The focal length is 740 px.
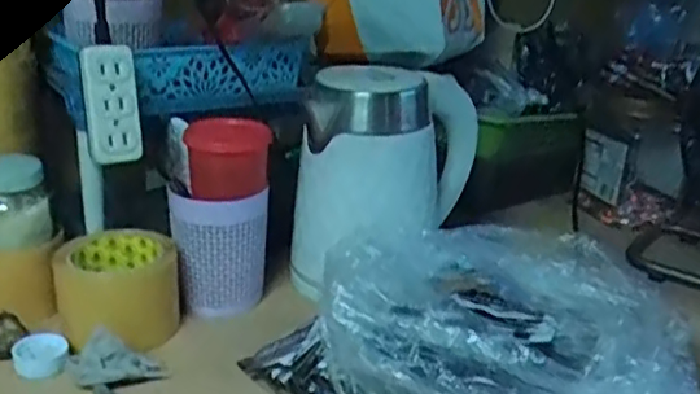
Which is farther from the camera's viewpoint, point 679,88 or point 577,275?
point 679,88

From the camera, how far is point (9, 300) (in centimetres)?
64.4

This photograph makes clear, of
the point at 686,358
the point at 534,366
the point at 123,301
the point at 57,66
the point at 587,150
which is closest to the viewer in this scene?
the point at 534,366

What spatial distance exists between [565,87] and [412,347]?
0.662 metres

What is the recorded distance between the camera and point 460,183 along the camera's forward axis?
808mm

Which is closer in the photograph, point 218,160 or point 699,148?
point 218,160

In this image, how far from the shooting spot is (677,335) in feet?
1.799

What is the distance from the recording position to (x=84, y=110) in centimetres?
63.9

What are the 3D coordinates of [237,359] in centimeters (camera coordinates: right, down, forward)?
(-9.4, 13.7, 62.2)

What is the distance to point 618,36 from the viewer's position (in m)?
0.957

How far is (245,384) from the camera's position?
594 millimetres

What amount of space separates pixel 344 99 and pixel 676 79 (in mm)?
460

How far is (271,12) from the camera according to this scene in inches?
28.59

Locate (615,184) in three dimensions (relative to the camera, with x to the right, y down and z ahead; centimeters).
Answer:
(34.5, -1.6, 96.5)

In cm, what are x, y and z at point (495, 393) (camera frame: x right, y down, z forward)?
(9.5, 12.9, 48.5)

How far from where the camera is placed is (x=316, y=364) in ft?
1.788

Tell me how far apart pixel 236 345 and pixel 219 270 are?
0.233 ft

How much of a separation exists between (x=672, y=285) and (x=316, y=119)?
1.487 ft

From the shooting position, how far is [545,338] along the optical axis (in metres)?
0.610

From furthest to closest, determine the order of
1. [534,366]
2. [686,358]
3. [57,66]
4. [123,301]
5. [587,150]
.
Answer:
[587,150]
[57,66]
[123,301]
[686,358]
[534,366]

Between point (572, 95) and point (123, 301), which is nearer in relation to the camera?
point (123, 301)

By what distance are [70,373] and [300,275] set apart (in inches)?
9.39
